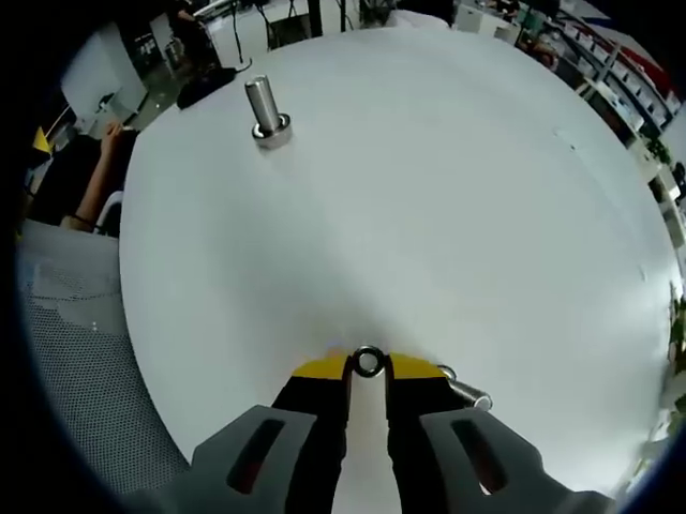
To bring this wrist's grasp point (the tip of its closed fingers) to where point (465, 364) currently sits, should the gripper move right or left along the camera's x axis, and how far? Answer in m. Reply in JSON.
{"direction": "right", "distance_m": 0.054}

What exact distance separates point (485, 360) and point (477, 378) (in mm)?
13

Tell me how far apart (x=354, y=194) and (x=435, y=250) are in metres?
0.07

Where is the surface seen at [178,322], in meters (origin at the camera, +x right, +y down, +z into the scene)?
(-0.136, 0.049, 0.125)

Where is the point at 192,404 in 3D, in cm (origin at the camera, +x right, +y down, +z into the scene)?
(-12.3, 10.8, 10.5)

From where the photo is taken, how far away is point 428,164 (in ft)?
0.55

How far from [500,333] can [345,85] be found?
289 millimetres

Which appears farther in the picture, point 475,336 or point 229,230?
point 229,230

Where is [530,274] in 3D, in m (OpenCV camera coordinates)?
(0.129, 0.013, 0.137)

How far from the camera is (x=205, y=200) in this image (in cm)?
15.8

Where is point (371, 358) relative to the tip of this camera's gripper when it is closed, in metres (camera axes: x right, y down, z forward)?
(-0.005, 0.003, -0.007)

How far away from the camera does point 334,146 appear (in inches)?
6.82

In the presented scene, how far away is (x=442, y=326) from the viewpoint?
0.417 feet

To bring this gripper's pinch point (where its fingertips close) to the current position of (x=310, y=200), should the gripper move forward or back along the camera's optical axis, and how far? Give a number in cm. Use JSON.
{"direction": "forward", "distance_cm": 2.8}

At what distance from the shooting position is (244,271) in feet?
0.45

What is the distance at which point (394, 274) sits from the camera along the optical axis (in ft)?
0.45

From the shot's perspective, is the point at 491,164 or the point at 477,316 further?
the point at 491,164

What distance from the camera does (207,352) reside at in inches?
4.69

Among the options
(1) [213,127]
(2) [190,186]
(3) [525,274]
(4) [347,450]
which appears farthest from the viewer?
(1) [213,127]

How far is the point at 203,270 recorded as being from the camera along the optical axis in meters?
0.14

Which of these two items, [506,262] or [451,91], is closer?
[506,262]

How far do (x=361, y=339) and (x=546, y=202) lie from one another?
20.8 centimetres

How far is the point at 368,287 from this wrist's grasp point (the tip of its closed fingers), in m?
0.04

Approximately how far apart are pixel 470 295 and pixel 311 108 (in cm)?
22.3

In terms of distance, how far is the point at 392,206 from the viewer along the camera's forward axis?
6.05 inches

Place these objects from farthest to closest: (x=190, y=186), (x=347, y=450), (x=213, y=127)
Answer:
(x=213, y=127) → (x=190, y=186) → (x=347, y=450)

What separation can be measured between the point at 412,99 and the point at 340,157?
0.12m
